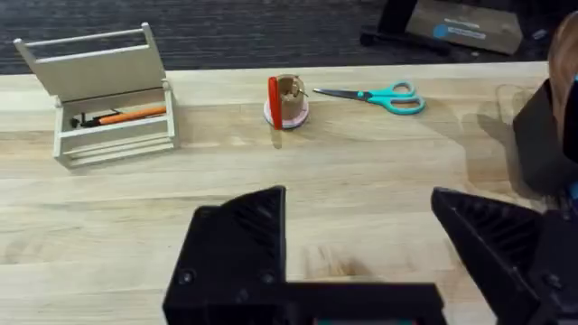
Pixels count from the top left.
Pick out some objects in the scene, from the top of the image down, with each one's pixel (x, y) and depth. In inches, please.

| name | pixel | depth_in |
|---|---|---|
| cardboard box | [498, 31] | 74.1 |
| brown tape roll | [563, 54] | 16.8 |
| wooden box | [125, 79] | 21.6 |
| teal scissors | [400, 97] | 24.5 |
| red marker | [275, 102] | 18.9 |
| orange pen | [121, 117] | 22.4 |

